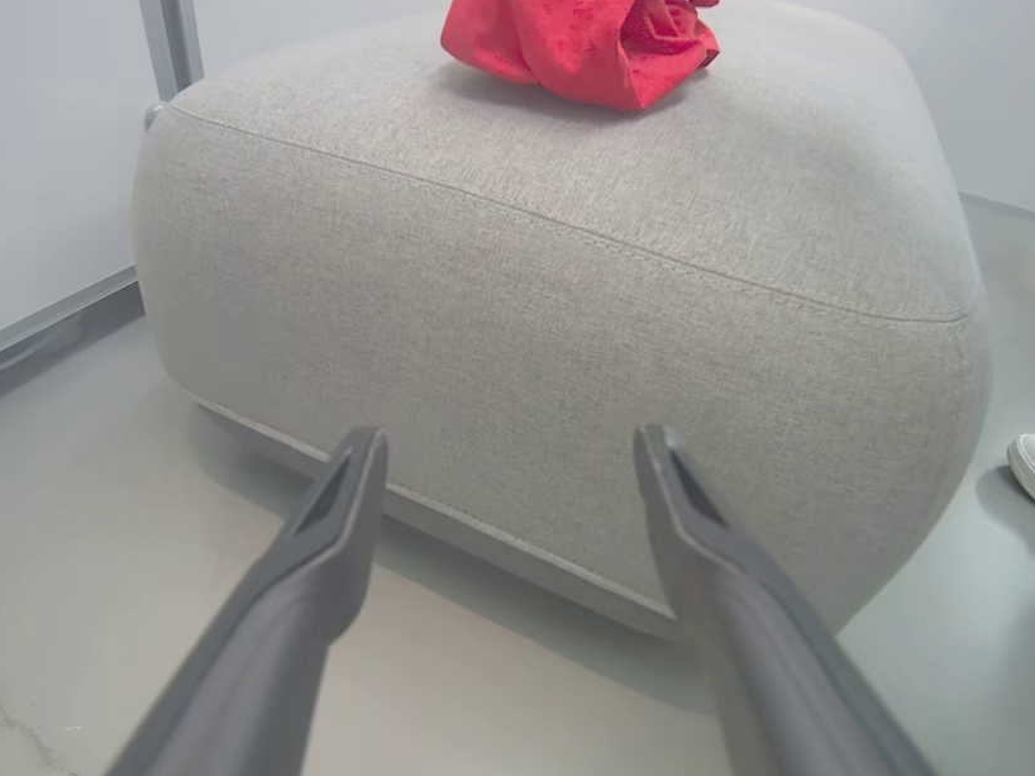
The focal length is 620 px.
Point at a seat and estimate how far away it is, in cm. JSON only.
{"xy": [535, 271], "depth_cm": 30.6}
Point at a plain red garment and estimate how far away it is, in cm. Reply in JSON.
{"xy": [586, 5], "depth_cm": 32.0}
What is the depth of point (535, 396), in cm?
32.9
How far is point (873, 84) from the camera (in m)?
0.49
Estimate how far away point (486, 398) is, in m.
0.34
